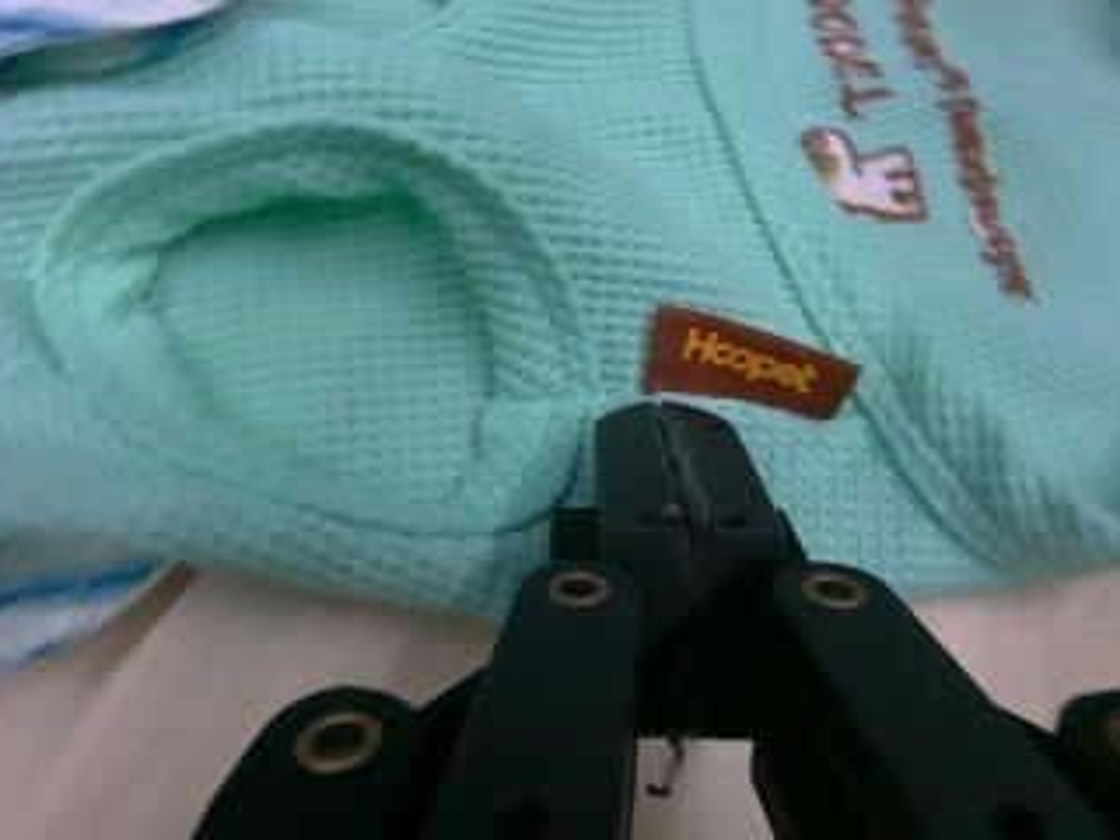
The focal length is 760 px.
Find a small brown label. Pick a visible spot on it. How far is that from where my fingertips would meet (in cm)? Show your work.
Where the fingertips would meet: pixel (656, 470), depth ~ 11.4 cm
Small brown label: pixel (750, 362), depth ~ 10.2 cm
Ahead = object depth - fingertip depth = 10.2 - 11.4 = -1.2 cm
Right of the fingertips ~ 1.2 cm
Down from the fingertips ~ -1.5 cm
Total distance = sqrt(ahead**2 + right**2 + down**2) = sqrt((-1.2)**2 + 1.2**2 + (-1.5)**2) = 2.3 cm
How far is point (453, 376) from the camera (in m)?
0.10
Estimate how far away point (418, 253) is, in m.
0.10
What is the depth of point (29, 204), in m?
0.09
